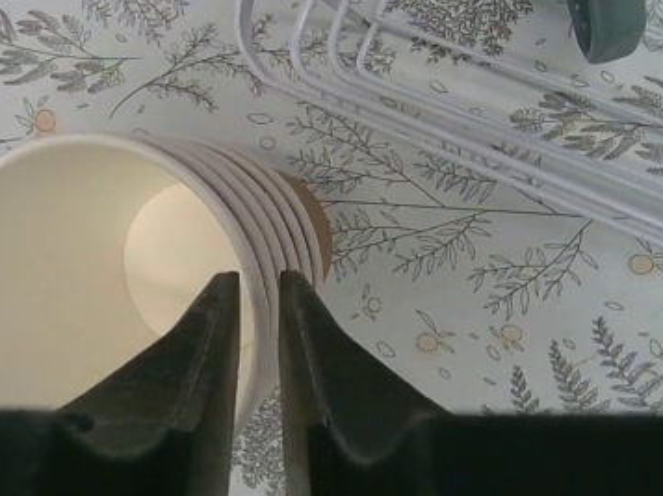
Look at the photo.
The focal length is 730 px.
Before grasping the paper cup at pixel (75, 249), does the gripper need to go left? Yes.
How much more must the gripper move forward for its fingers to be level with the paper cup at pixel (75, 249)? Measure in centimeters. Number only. 4.4
